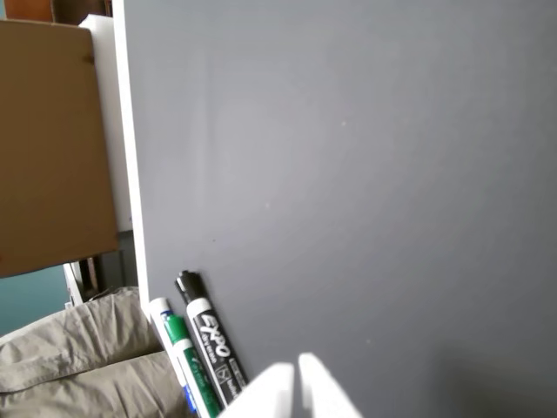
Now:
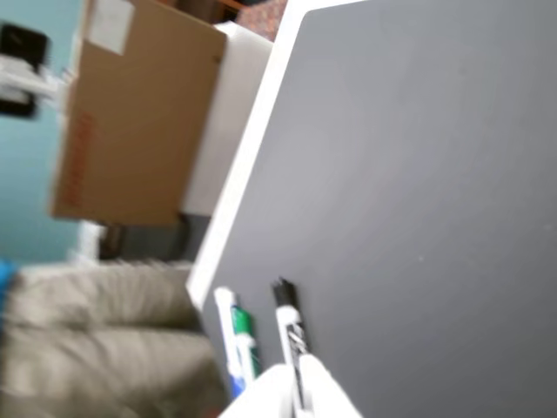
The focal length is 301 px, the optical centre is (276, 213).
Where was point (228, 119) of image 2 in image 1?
hidden
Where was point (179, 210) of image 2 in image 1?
[118, 228]
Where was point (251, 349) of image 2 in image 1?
[188, 353]
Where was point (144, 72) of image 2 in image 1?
[10, 98]
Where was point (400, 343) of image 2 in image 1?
[280, 302]
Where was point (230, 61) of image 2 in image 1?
[104, 57]
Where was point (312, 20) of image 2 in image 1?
out of view
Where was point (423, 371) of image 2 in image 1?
[303, 326]
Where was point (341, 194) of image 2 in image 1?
[198, 161]
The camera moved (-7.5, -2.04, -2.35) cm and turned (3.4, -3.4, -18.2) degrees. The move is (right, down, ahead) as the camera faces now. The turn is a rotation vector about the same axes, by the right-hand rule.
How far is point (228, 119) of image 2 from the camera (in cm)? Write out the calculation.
Match in image 1: hidden, so can't triangulate
Estimated depth ≈ 57.6 cm
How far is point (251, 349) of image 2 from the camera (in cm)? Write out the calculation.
Match in image 1: (188, 353)
Lens distortion: small
Corrected for the turn = (188, 353) rotated by (-3.4, 3.4, 18.2) degrees = (163, 340)
Disparity in x = 163 - 251 = -88 px
Pixels from centre = 163 - 276 = -113 px
Depth = (focal length * move right - pixels from centre * move ahead) / disparity = (301 * (-7.5) - (-113) * (-2.35)) / (-88) = (-2257.5 - 265.55) / (-88) = -2523.05 / (-88) = 28.7 cm
